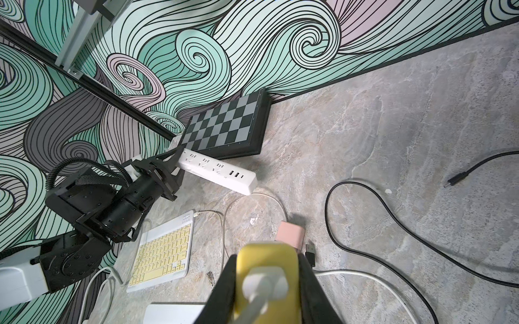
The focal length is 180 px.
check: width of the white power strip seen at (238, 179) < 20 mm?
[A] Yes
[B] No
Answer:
B
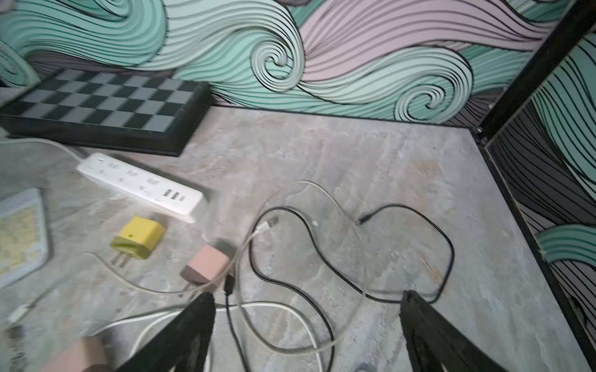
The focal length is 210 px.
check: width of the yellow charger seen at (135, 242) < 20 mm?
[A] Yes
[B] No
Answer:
B
